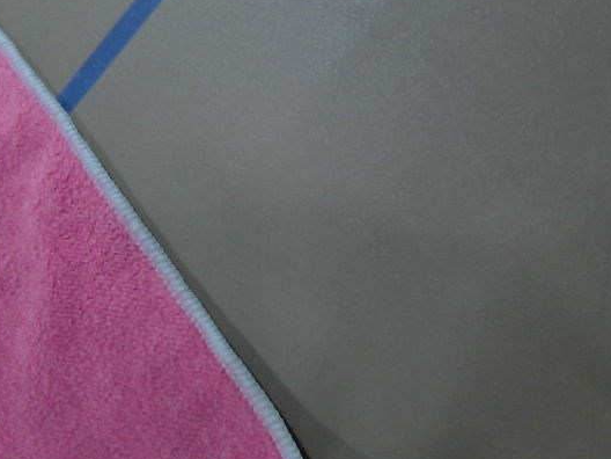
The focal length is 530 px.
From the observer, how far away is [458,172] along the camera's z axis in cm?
16.6

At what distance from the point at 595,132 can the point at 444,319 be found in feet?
0.23

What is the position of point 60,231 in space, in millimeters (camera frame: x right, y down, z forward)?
(-96, 1, 208)

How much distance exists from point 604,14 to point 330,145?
89 mm

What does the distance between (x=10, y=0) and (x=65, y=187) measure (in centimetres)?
9.2

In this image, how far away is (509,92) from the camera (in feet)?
0.54

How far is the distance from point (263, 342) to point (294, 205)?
4.8 centimetres

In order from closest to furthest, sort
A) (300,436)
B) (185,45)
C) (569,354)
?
(569,354) < (300,436) < (185,45)

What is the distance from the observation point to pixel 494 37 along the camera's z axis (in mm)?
167

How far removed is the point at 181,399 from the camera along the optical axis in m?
0.18

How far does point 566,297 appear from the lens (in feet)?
0.50

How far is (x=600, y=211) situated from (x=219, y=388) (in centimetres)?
13.1

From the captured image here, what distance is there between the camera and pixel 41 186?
8.36 inches

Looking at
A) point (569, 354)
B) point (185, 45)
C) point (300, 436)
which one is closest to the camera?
point (569, 354)

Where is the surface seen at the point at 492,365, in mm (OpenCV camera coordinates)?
(55, 40, 157)

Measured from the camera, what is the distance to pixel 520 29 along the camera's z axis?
165mm

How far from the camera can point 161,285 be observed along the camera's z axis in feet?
0.63

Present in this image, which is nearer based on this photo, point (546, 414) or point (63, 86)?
point (546, 414)

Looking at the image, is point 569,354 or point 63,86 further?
point 63,86

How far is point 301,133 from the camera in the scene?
18.4 cm

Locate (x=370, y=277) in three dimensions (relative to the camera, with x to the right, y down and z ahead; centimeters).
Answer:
(2.1, 1.5, 17.1)

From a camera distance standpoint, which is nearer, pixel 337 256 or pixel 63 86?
pixel 337 256

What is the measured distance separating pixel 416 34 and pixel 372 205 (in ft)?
0.19
